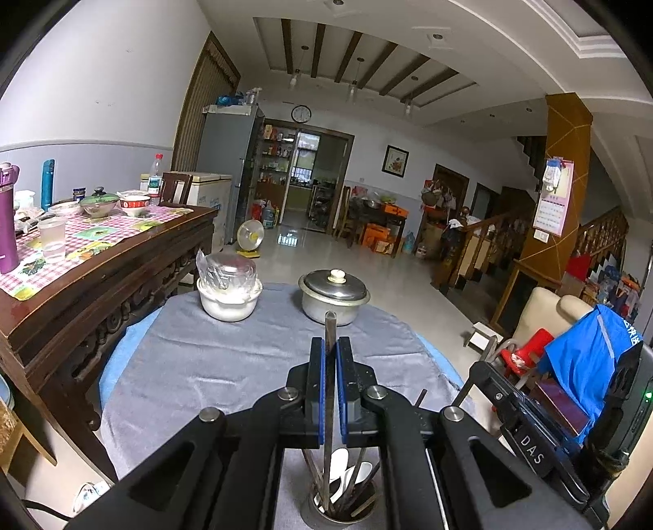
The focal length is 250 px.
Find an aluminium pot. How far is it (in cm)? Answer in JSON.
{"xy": [336, 291], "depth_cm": 70.9}
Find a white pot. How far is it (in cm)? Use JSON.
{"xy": [225, 312], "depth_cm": 60.5}
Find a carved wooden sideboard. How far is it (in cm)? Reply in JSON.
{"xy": [143, 274], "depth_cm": 51.7}
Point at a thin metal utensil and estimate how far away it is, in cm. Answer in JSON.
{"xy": [332, 345], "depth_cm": 12.0}
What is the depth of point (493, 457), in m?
0.045
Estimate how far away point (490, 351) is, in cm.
16.9
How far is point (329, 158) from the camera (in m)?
4.652
